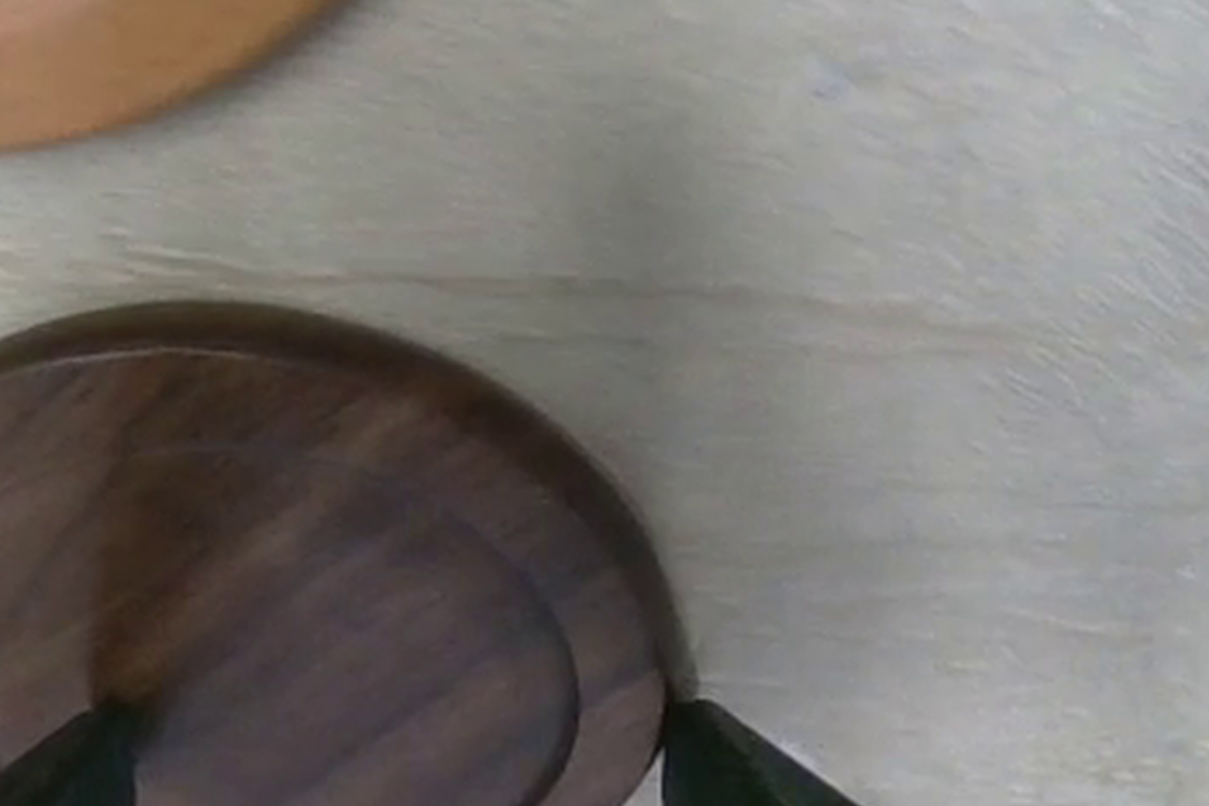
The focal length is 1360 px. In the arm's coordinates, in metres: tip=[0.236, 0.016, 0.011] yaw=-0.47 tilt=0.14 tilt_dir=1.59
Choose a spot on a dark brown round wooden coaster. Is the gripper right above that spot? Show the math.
Dark brown round wooden coaster: pixel (377, 614)
Going straight down, the gripper lands at: (394, 726)
Offset right in the picture ≈ -0.001 m
Offset up in the picture ≈ 0.020 m
Picture right, in the arm's axes = (cos(yaw), sin(yaw)) = (cos(-0.47), sin(-0.47)) = (0.892, -0.453)
Picture up, in the arm's axes = (-sin(yaw), cos(yaw)) = (0.453, 0.892)
Move = offset right × picture right + offset up × picture up = -0.001 × (0.892, -0.453) + 0.020 × (0.453, 0.892) = (0.008, 0.018) m
New position = tip + move = (0.236, 0.016) + (0.008, 0.018) = (0.244, 0.034) m
Length of the move = √(0.008² + 0.018²) = 0.01970 m
Lined up (within 0.02 m)? 0.01970 < 0.02, so yes
